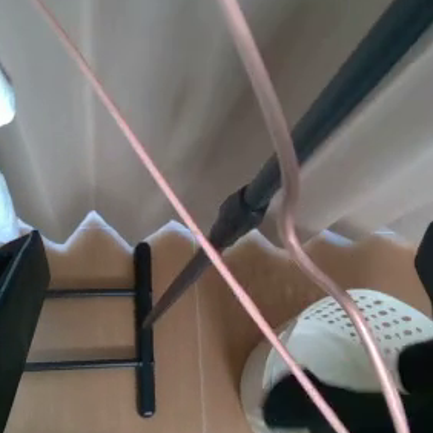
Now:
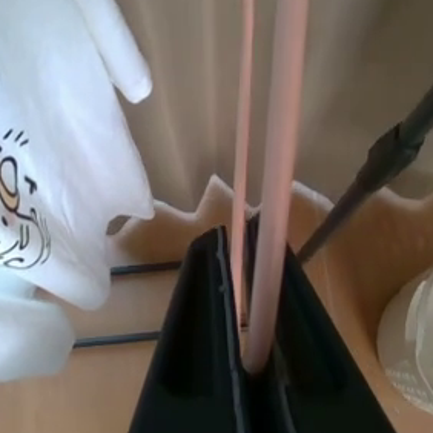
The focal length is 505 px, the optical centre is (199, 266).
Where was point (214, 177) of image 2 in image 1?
[92, 213]
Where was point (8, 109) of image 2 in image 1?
out of view
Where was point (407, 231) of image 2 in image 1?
[278, 279]
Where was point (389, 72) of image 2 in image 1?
[262, 130]
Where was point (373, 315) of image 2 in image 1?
[240, 359]
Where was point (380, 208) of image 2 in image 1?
[253, 255]
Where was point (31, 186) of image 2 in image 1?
out of view
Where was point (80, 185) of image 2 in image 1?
out of view
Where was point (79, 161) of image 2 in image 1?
out of view
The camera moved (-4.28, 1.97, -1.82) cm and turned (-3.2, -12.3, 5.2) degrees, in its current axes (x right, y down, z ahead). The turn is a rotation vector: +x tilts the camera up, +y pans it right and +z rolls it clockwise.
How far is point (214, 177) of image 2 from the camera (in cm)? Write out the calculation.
Same point in image 1: (92, 213)
Lens distortion: small
Without the rotation = (92, 213) rotated by (3.2, 12.3, -5.2) degrees = (196, 191)
Shift in x = 196 - 214 = -18 px
Pixels from centre = 196 - 199 = -3 px
Depth = (focal length × move right - pixels from centre × move ahead) / shift = (505 × (-4.28) - (-3) × (-1.82)) / (-18) = (-2161.4 - 5.46) / (-18) = -2166.86 / (-18) = 120.4 cm
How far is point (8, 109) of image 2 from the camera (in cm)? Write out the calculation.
Same point in image 1: out of view, so can't triangulate
Depth by eye ≈ 44.1 cm
